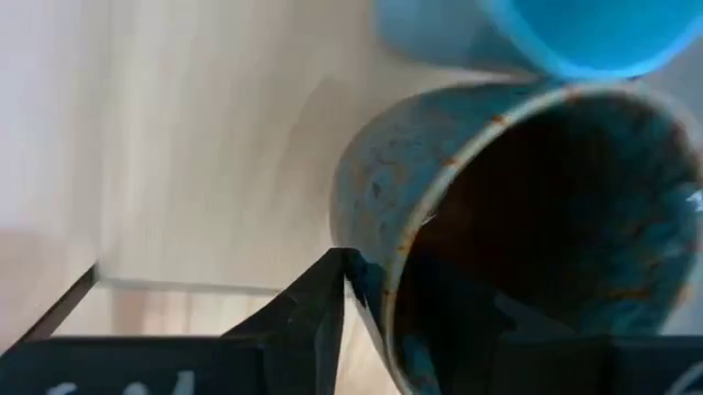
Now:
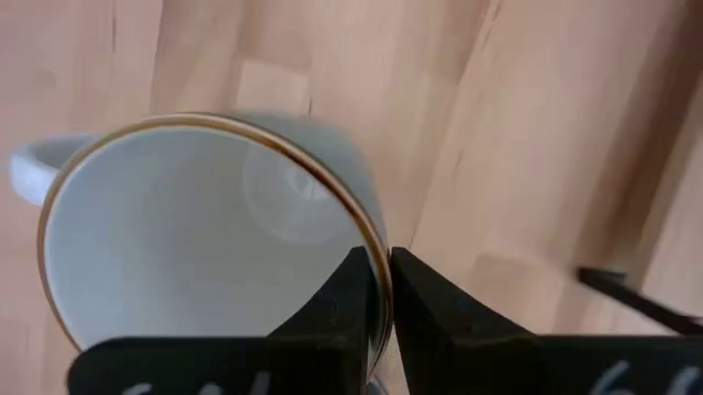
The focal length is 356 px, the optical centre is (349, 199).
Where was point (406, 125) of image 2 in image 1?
out of view
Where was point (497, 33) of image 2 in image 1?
out of view
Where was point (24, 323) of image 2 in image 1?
out of view
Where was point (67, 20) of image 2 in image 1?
out of view
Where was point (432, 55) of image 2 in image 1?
out of view
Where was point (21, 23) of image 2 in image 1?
out of view
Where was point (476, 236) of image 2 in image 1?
out of view
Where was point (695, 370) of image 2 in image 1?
on the gripper
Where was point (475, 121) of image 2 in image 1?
out of view
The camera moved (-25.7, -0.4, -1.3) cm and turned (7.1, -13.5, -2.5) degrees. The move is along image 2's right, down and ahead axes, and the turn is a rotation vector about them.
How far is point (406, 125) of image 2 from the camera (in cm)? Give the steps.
Same point in image 1: out of view, so can't triangulate
Depth ≈ 22.9 cm
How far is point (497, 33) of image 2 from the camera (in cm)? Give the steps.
Same point in image 1: out of view, so can't triangulate
Depth ≈ 22.0 cm
